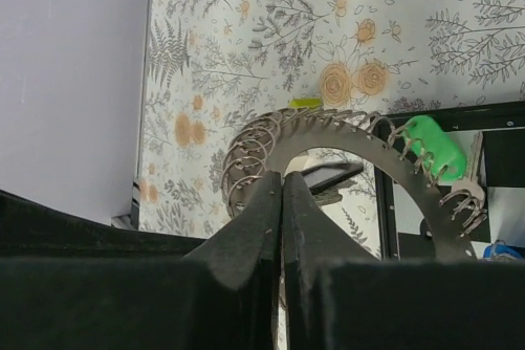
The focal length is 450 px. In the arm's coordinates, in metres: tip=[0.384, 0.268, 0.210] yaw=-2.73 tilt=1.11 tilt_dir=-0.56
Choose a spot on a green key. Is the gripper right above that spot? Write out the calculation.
Green key: pixel (437, 138)
Spot straight below the gripper: (516, 147)
Offset right in the image ≈ -0.044 m
Offset up in the image ≈ 0.004 m
Image right, in the arm's axes = (cos(yaw), sin(yaw)) = (cos(-2.73), sin(-2.73)) = (-0.916, -0.400)
Image up, in the arm's axes = (-sin(yaw), cos(yaw)) = (0.400, -0.916)
Move = offset right * image right + offset up * image up = -0.044 * (-0.916, -0.400) + 0.004 * (0.400, -0.916) = (0.042, 0.014) m
Goal = tip + move = (0.384, 0.268) + (0.042, 0.014) = (0.426, 0.282) m
Length of the move = sqrt(0.042^2 + 0.014^2) = 0.044 m
Lined up (within 0.02 m)? 0.044 >= 0.02, so no
